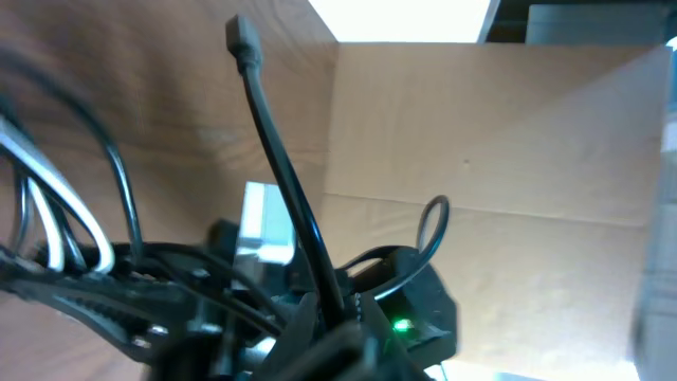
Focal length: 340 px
I want to know how far point (277, 262) is from the camera. (in millimeters) No need to be exact.
approx. 147 mm
What is the distance between the camera and point (316, 268)? (in millimeters) No need to be exact.
approx. 97 mm
I want to know how far point (597, 110) is from the camera. (in millimeters) No need to be exact.
approx. 780 mm
